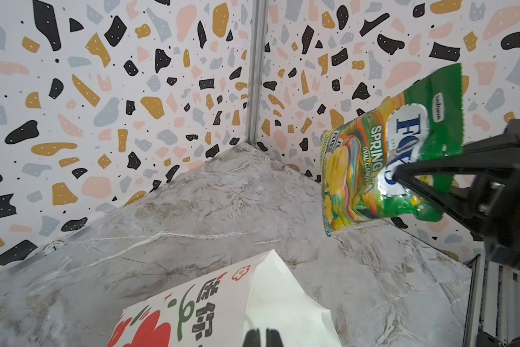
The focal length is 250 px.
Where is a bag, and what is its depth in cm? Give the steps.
Position in the image: (412, 129)
Edge pixels: (321, 158), (462, 140)
Size in pixels = sqrt((462 - 321)^2 + (158 - 140)^2) = 142 px
Physical size: about 13.5 cm
Depth = focal length * physical size / size in pixels = 250 * 13.5 / 142 = 23.8 cm
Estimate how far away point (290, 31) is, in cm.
65.4
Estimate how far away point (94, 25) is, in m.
0.41
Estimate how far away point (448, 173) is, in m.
0.20
